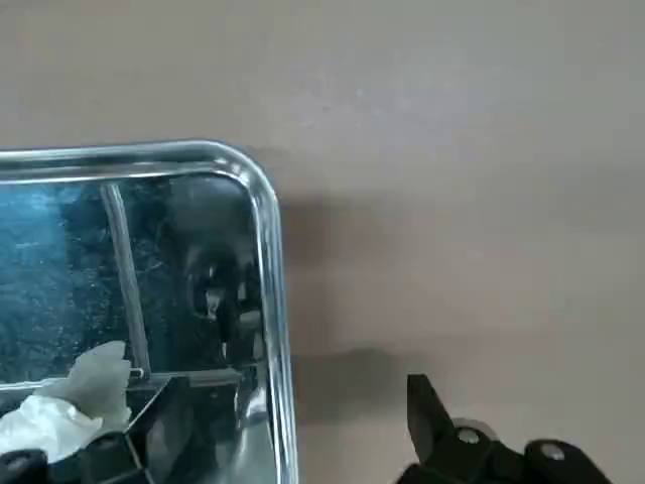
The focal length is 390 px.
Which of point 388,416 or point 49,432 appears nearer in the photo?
point 49,432

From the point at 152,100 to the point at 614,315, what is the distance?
0.22 meters

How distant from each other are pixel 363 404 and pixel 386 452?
0.03m

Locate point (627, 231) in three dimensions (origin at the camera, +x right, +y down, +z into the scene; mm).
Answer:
(132, -5, 168)

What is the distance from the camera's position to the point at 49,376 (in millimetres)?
159

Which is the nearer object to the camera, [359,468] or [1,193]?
[1,193]

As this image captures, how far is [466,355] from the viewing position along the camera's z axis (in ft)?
0.58

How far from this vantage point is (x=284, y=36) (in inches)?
5.88

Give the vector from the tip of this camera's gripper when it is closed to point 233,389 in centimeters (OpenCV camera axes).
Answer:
(-2.9, 0.6, 0.5)

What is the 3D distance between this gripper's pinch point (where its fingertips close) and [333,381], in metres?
0.03

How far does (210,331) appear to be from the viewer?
0.16 metres

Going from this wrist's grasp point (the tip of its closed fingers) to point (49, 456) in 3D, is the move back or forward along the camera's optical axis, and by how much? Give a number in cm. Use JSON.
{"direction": "back", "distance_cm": 1.9}

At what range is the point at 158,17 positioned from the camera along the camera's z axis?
0.15 metres

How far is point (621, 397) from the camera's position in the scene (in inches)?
7.21

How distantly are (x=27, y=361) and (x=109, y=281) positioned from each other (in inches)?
1.93

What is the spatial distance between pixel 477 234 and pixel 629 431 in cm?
12.6

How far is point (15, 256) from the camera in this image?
150 mm

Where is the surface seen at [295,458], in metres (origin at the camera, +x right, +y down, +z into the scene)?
(-0.012, 0.092, 0.167)

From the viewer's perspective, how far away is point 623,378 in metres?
0.18

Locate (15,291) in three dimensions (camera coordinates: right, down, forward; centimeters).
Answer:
(-12.1, 1.9, 15.2)

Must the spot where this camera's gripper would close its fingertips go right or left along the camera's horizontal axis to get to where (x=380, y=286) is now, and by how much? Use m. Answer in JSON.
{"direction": "right", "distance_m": 0.033}

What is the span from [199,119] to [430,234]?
106mm

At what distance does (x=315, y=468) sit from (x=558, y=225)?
157 millimetres

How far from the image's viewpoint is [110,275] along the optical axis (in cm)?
15.2

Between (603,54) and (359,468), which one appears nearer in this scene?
(603,54)
